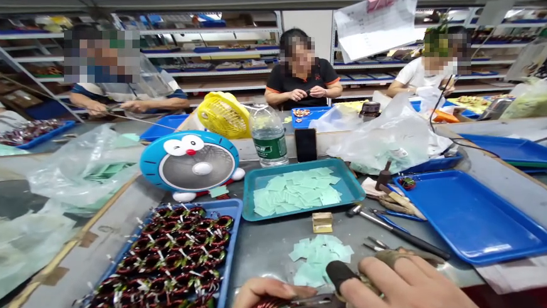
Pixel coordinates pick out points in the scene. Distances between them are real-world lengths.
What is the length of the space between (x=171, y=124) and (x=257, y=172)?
0.921m

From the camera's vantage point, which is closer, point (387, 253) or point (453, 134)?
point (387, 253)

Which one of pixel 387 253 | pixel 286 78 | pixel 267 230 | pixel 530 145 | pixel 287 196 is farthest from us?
pixel 286 78

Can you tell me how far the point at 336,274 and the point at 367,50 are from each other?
43.2 centimetres

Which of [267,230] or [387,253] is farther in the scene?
[267,230]

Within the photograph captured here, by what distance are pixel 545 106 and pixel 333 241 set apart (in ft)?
3.593

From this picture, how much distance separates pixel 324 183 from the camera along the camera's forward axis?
59.2 cm

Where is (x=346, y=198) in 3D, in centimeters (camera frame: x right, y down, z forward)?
(20.9, 17.0, 53.2)

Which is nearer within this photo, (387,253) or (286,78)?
(387,253)

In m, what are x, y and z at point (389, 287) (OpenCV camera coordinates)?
(0.098, 0.154, 0.143)

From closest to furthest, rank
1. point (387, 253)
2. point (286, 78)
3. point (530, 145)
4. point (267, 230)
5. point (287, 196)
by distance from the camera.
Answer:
point (387, 253)
point (267, 230)
point (287, 196)
point (530, 145)
point (286, 78)

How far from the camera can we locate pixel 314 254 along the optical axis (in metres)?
0.403

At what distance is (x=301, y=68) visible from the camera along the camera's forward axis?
1181mm

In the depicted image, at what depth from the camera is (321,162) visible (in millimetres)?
675

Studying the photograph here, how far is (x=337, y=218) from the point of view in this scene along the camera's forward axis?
1.627ft

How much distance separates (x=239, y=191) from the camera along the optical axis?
663 millimetres

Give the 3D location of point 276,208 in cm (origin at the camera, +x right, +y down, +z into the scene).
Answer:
(0.8, 20.4, 55.2)

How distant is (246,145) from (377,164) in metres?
0.466

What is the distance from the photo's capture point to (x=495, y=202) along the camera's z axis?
0.455m

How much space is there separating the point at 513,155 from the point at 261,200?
3.398 ft

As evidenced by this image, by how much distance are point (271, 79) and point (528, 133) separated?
1368mm

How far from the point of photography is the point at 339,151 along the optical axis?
526 mm

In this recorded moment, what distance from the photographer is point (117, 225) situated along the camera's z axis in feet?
1.696
